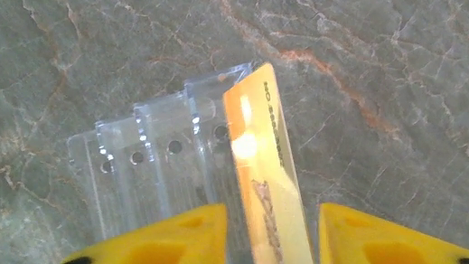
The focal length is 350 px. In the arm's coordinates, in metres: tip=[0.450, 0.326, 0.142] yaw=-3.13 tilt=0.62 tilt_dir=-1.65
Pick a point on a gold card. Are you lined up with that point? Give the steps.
Gold card: pixel (265, 173)
Where the gripper would land, going straight down: (270, 207)
Offset right in the image ≈ -0.002 m
Offset up in the image ≈ 0.011 m
Image right, in the arm's axes = (cos(yaw), sin(yaw)) = (cos(-3.13), sin(-3.13)) = (-1.000, -0.012)
Image up, in the arm's axes = (-sin(yaw), cos(yaw)) = (0.012, -1.000)
Move = offset right × image right + offset up × image up = -0.002 × (-1.000, -0.012) + 0.011 × (0.012, -1.000) = (0.002, -0.011) m
New position = tip + move = (0.450, 0.326) + (0.002, -0.011) = (0.452, 0.315) m
Distance to move = √(0.002² + (-0.011)²) = 0.011 m
Lined up (within 0.02 m)? 0.011 < 0.02, so yes
